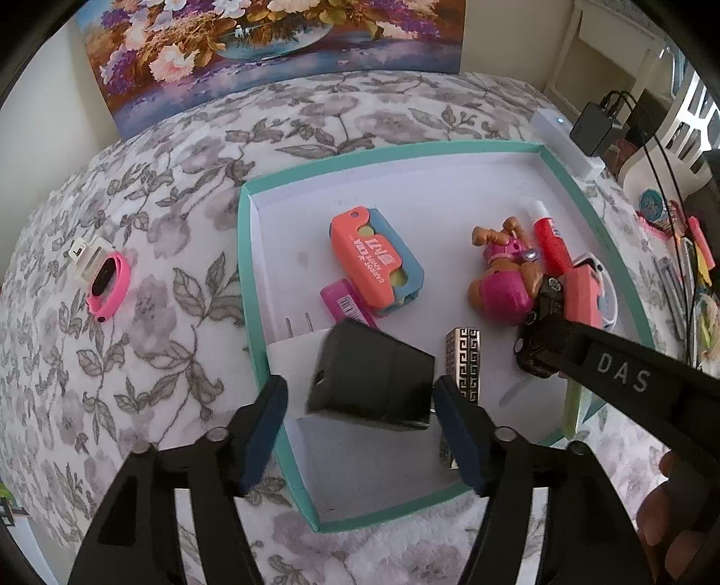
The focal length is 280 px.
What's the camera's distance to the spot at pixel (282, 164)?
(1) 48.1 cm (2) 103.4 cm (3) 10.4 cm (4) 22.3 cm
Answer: (4)
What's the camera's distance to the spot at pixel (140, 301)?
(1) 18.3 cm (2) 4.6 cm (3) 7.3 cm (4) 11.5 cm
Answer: (1)
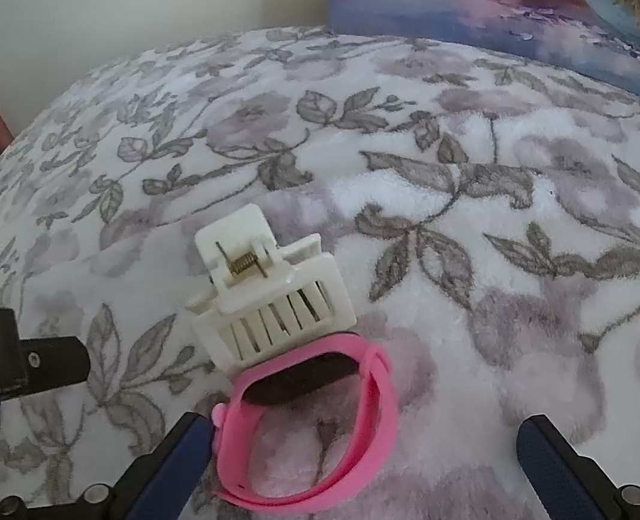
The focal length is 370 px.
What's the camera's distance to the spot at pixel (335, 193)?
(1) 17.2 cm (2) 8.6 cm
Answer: (1)
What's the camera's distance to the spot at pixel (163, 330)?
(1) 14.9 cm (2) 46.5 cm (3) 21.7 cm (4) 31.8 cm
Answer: (1)
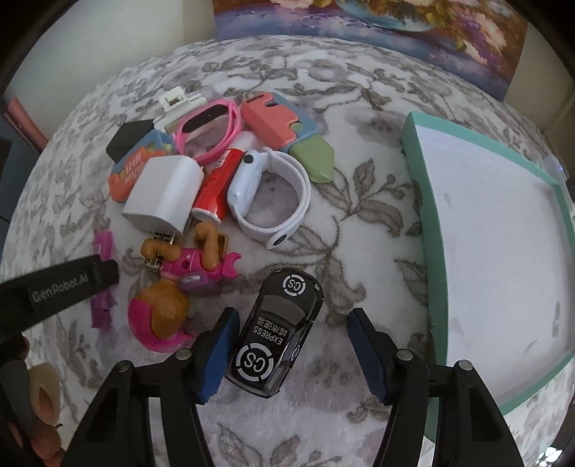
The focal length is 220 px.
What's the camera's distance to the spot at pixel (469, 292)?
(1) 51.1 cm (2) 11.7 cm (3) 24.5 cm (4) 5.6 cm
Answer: (2)
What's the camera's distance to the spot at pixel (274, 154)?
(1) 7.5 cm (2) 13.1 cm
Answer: (2)
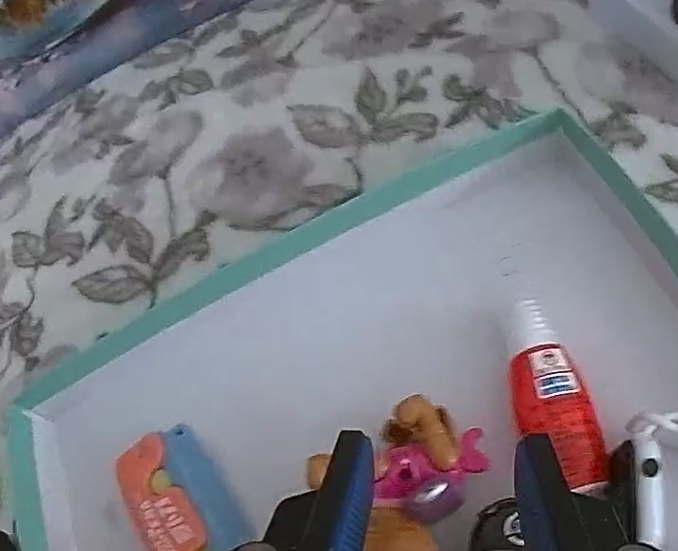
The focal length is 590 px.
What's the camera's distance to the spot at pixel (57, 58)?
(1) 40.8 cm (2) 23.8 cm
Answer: (1)
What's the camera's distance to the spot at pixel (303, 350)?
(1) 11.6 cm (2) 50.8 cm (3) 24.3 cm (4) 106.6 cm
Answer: (3)
